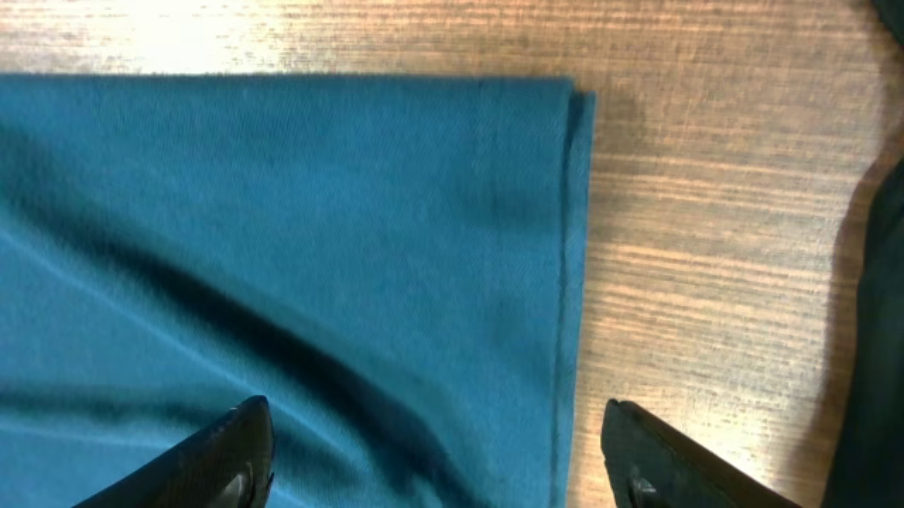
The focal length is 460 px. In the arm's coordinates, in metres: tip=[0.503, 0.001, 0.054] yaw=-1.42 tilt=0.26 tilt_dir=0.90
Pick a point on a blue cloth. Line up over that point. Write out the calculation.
Blue cloth: pixel (293, 239)
Going straight down, the gripper lands at: (479, 318)
Gap right in the picture ≈ -0.065 m
Gap up in the picture ≈ 0.023 m
Picture right, in the arm's axes = (cos(yaw), sin(yaw)) = (cos(-1.42), sin(-1.42)) = (0.150, -0.989)
Picture up, in the arm's axes = (-sin(yaw), cos(yaw)) = (0.989, 0.150)
Move = gap right × picture right + gap up × picture up = -0.065 × (0.150, -0.989) + 0.023 × (0.989, 0.150) = (0.013, 0.068) m
Goal = tip + move = (0.503, 0.001) + (0.013, 0.068) = (0.516, 0.069) m
Length of the move = √(0.013² + 0.068²) = 0.069 m
Lined up before moving (within 0.02 m)? 0.069 ≥ 0.02, so no
